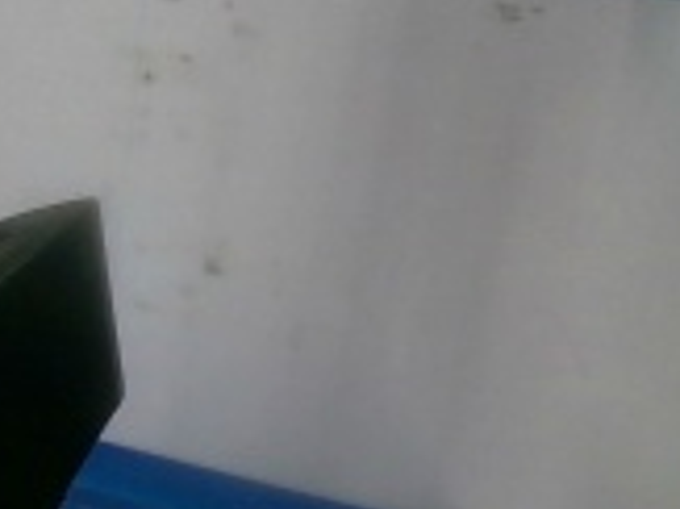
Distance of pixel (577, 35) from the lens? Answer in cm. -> I'd say 30.3cm.
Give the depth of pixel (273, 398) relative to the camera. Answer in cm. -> I'd say 34.8cm.
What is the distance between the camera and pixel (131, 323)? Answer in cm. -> 36.0cm.
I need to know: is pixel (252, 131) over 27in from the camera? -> no
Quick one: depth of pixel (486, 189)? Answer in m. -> It's roughly 0.318m from the lens.
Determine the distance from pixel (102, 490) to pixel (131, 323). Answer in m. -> roughly 0.065m
